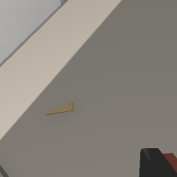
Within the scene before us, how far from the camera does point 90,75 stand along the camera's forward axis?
0.57m

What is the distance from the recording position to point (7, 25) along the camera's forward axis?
44.91 inches

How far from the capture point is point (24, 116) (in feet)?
1.73

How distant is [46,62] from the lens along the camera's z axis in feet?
2.01

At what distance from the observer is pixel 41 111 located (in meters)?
0.53

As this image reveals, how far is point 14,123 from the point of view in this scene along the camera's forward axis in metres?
0.52

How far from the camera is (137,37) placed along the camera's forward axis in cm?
62.7
